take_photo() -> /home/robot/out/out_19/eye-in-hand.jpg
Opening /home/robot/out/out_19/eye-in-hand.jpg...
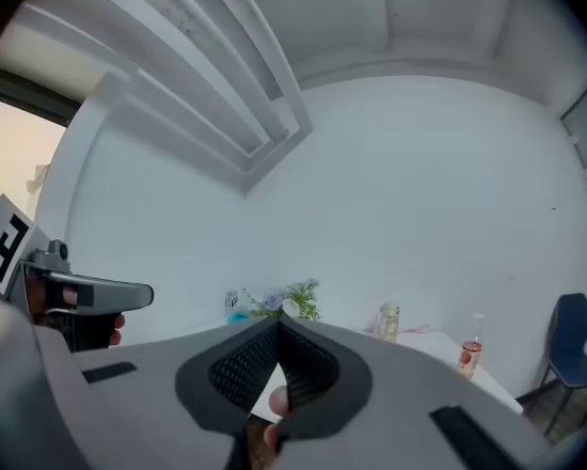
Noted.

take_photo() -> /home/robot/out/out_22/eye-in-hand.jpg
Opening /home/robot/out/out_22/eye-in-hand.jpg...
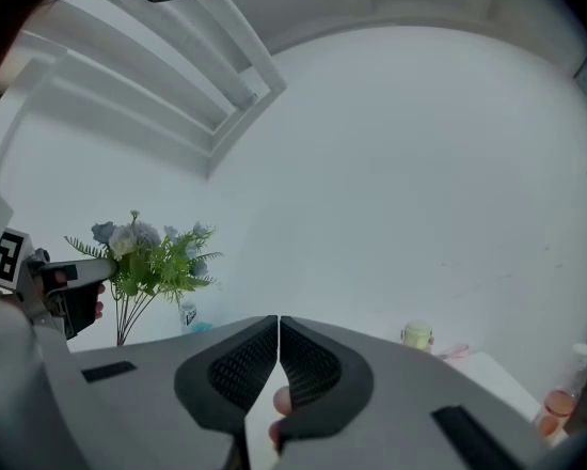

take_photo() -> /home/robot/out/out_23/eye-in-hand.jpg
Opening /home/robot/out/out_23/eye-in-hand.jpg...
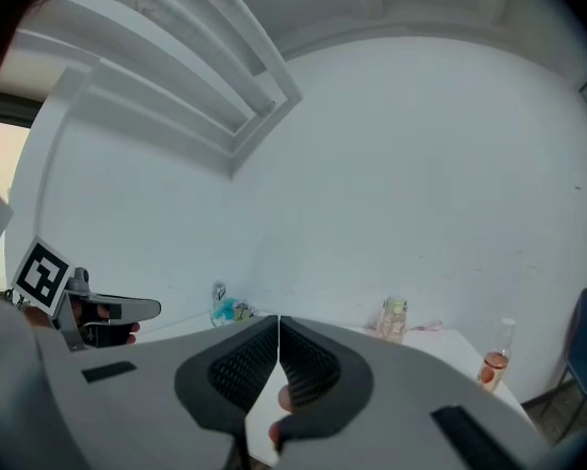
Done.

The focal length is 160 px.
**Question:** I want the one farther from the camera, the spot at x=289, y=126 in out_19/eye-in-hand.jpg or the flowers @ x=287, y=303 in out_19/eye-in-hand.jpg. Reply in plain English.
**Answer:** Seen from the camera, of the spot at x=289, y=126 in out_19/eye-in-hand.jpg and the flowers @ x=287, y=303 in out_19/eye-in-hand.jpg the further one is the spot at x=289, y=126 in out_19/eye-in-hand.jpg.

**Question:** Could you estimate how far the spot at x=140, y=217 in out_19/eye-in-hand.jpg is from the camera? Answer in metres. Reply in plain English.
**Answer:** Along the camera's viewing axis, the spot at x=140, y=217 in out_19/eye-in-hand.jpg is 0.486 m out.

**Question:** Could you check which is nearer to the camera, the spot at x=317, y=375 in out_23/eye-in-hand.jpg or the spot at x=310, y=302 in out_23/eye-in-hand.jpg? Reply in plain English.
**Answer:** In the depth comparison of the spot at x=317, y=375 in out_23/eye-in-hand.jpg and the spot at x=310, y=302 in out_23/eye-in-hand.jpg, the closer one is the spot at x=317, y=375 in out_23/eye-in-hand.jpg.

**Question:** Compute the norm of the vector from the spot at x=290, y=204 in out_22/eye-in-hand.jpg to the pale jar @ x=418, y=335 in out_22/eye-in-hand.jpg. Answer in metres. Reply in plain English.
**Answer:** The 3D distance between the spot at x=290, y=204 in out_22/eye-in-hand.jpg and the pale jar @ x=418, y=335 in out_22/eye-in-hand.jpg comes to 0.570 m.

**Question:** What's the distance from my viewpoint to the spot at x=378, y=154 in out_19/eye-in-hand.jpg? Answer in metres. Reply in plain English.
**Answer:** The z-distance from the camera to the spot at x=378, y=154 in out_19/eye-in-hand.jpg is 0.859 m.

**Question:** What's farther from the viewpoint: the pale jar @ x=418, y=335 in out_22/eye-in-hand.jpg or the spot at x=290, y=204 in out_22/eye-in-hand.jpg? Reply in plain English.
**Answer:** Given the pale jar @ x=418, y=335 in out_22/eye-in-hand.jpg and the spot at x=290, y=204 in out_22/eye-in-hand.jpg, the farther one from the lens is the spot at x=290, y=204 in out_22/eye-in-hand.jpg.

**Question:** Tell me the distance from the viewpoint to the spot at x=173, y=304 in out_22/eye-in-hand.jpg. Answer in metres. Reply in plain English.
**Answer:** As far as I can tell, the spot at x=173, y=304 in out_22/eye-in-hand.jpg is 0.579 m from the camera.

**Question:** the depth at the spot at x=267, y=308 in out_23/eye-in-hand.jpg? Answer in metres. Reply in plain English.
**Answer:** The distance from the camera to the spot at x=267, y=308 in out_23/eye-in-hand.jpg is 0.844 m.

